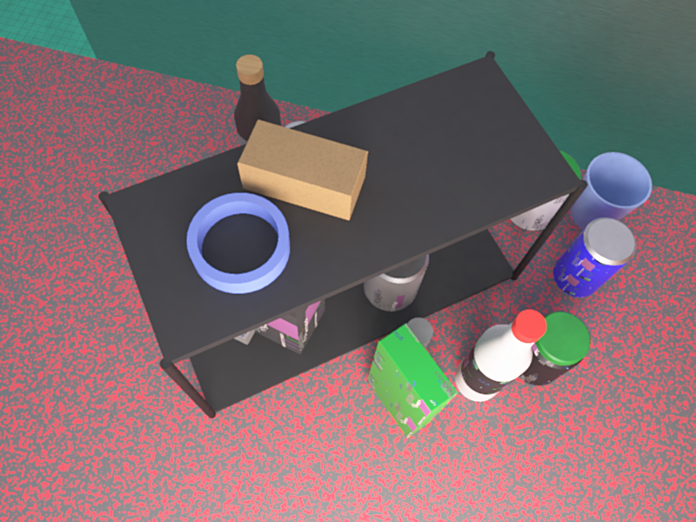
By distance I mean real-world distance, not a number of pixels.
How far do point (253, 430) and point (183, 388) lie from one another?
18.5 cm

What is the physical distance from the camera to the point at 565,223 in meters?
0.92

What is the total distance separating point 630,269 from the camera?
89.4cm

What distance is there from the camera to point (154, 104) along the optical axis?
978 mm

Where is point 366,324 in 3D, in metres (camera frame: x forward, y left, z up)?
(0.833, -0.025, -0.086)

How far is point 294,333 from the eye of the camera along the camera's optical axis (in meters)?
0.73

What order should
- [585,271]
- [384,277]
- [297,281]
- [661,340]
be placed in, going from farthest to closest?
[661,340] → [585,271] → [384,277] → [297,281]

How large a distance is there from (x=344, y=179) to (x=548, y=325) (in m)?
0.32

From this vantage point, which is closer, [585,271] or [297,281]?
[297,281]

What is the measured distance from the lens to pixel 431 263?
0.87 m

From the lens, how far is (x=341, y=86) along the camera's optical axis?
1.45 m

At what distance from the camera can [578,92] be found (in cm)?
128.6

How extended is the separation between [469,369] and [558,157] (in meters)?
0.27

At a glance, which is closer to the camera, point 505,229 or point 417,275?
point 417,275

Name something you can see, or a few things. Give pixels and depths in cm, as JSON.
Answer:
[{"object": "cup", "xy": [613, 186], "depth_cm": 90.3}, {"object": "box", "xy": [409, 380], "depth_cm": 63.0}, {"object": "bottle", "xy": [499, 356], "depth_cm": 66.5}, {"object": "can", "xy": [594, 257], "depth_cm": 76.7}]

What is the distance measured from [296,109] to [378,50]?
418 mm

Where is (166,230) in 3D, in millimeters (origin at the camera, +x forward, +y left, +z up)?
(608, 177, 30)

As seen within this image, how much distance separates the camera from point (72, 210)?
35.34 inches
